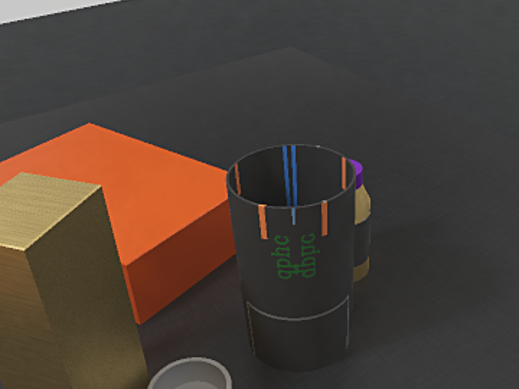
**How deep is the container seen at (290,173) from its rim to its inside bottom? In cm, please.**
13

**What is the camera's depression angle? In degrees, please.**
31

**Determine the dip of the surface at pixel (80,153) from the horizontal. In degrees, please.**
0

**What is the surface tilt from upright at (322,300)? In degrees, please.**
1

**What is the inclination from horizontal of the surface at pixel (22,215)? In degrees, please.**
0

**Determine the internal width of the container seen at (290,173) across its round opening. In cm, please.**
8

